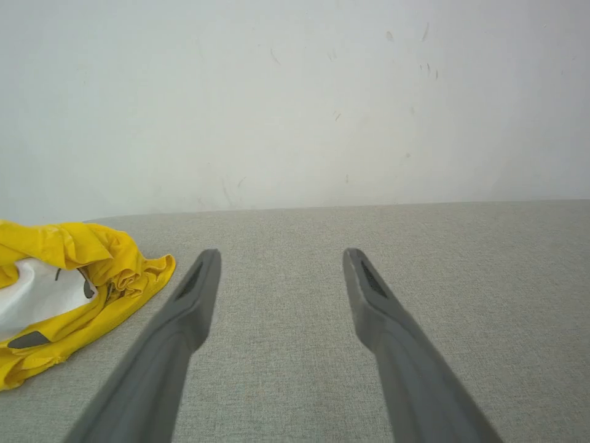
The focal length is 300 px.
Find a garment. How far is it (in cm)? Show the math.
Position in the image: (63, 279)
Endpoints: (18, 225), (85, 344)
Span in the image = √((85 − 18)² + (344 − 225)²) = 137 px
True span ≈ 11.5 cm
Depth = focal length × true span / span in the image = 300 × 11.5 / 137 = 25.2 cm
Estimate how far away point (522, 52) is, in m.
0.519
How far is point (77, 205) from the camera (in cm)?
64.7
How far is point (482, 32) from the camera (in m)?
0.503
